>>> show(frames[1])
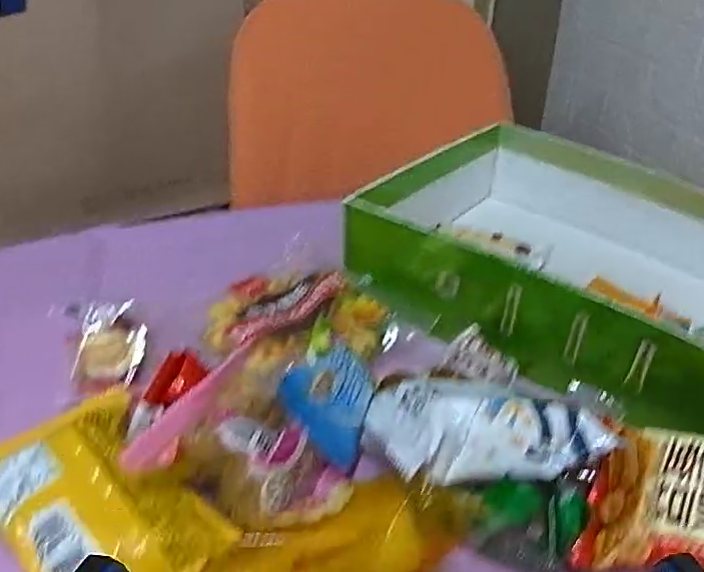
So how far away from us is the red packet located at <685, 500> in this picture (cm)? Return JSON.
{"answer_cm": 22.0}
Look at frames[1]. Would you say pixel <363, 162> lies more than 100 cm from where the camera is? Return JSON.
{"answer": false}
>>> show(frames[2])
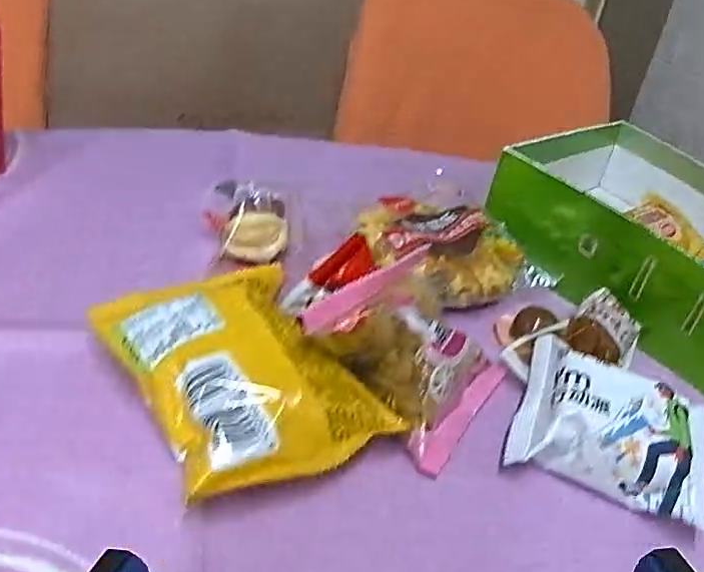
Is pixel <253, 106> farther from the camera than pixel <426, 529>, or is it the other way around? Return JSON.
{"answer": "pixel <253, 106>"}
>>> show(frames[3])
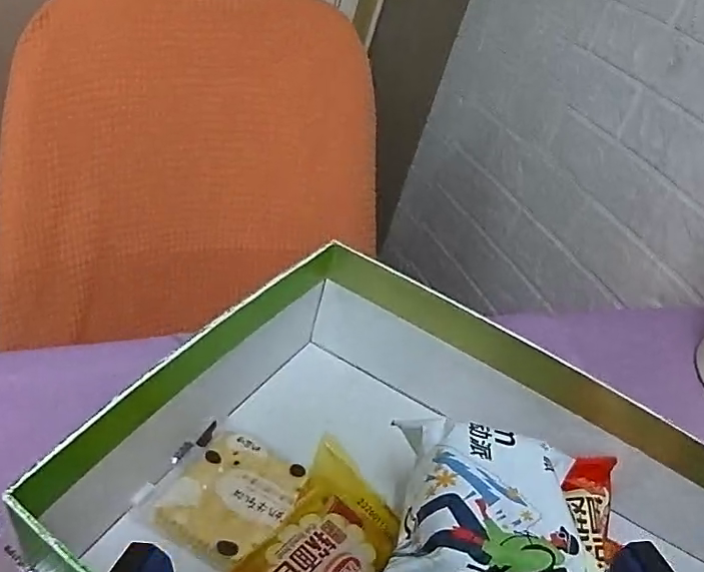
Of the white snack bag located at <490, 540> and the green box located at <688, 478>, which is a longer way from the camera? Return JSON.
{"answer": "green box"}
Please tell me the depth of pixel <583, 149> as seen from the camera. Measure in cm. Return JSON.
{"answer_cm": 69.9}
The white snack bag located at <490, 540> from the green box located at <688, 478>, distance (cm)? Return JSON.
{"answer_cm": 15.2}
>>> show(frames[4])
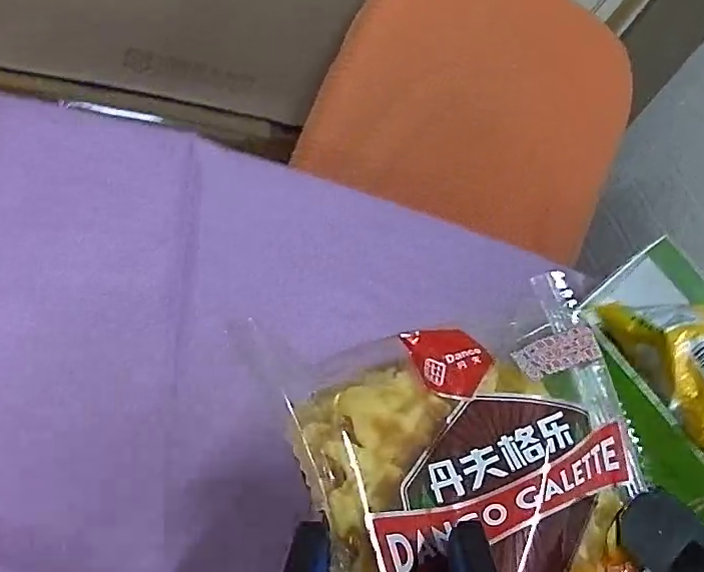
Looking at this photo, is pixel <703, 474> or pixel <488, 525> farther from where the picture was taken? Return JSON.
{"answer": "pixel <703, 474>"}
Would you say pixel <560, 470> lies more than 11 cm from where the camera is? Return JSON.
{"answer": true}
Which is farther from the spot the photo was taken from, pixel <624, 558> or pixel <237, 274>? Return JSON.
{"answer": "pixel <237, 274>"}
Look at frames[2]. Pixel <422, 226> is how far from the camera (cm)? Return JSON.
{"answer_cm": 34.3}
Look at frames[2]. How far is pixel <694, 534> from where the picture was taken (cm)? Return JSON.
{"answer_cm": 22.9}
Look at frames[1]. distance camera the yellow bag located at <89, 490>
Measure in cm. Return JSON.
{"answer_cm": 21.9}
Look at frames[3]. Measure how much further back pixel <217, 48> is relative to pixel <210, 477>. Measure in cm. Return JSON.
{"answer_cm": 26.8}
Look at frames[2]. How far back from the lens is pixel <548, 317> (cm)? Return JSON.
{"answer_cm": 31.0}
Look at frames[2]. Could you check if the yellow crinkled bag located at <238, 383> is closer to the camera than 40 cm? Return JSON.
{"answer": true}
